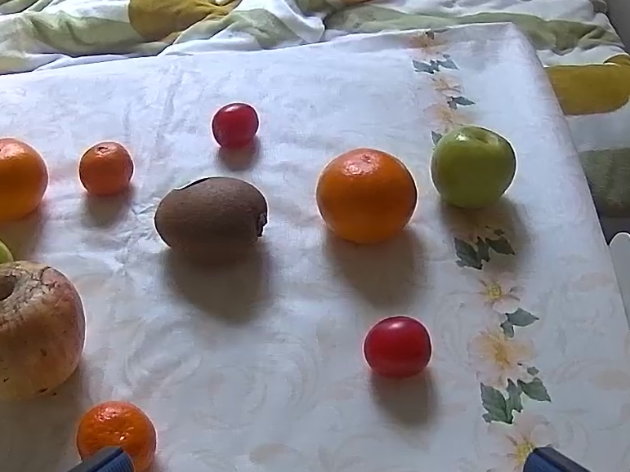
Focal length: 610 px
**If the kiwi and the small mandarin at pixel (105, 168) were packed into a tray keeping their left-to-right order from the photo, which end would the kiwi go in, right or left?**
right

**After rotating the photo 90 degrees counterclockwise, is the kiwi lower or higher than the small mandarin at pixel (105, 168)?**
higher

